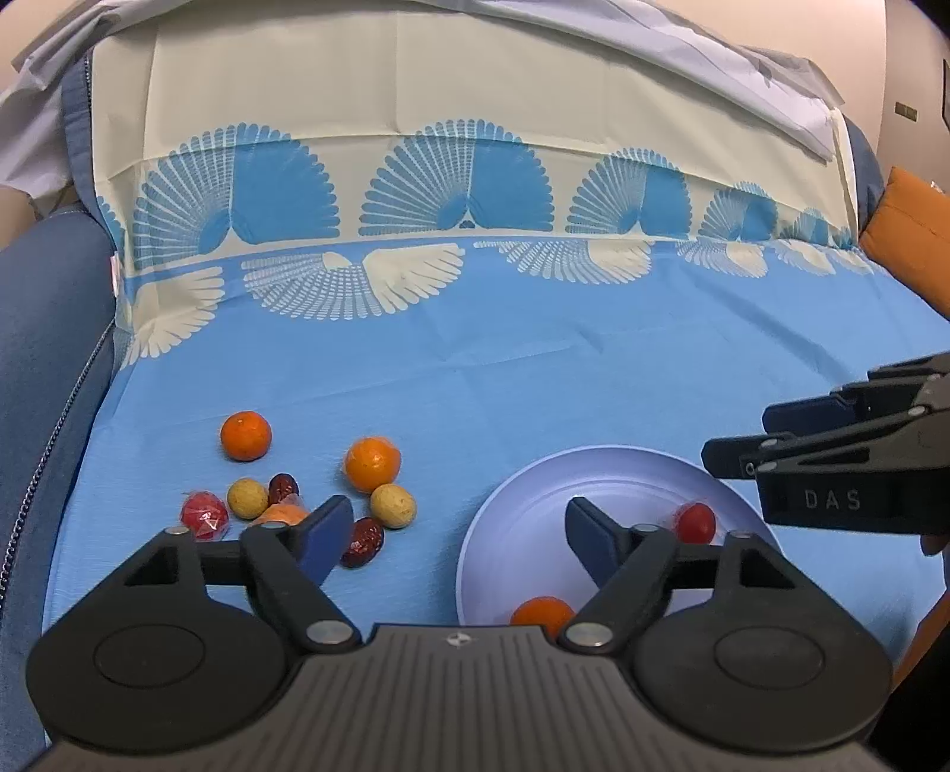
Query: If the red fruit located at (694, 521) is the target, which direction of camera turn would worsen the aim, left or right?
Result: left
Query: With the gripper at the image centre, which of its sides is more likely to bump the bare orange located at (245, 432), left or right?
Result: left
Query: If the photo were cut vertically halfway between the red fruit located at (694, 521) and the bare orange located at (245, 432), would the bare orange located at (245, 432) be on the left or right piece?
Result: left
